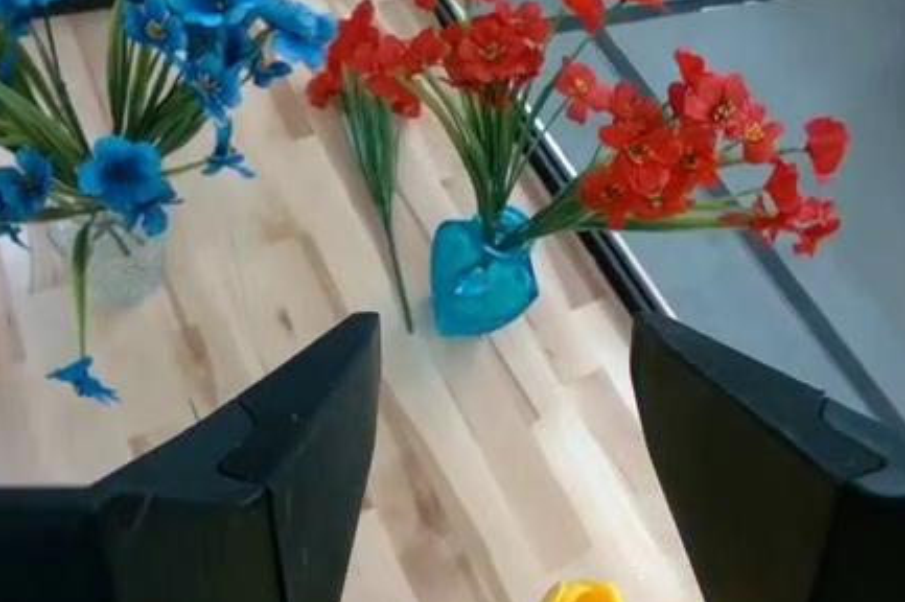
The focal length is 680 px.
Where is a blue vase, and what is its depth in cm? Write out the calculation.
Position in the image: (483, 279)
Opposite edges: (432, 281), (531, 264)
Apparent size = √((531 - 432)² + (281 - 264)²) = 100 px
Physical size ≈ 7.6 cm
Distance = focal length × physical size / apparent size = 680 × 7.6 / 100 = 51.7 cm
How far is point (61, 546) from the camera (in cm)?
3.4
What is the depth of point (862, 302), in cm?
183.0
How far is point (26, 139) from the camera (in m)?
0.325
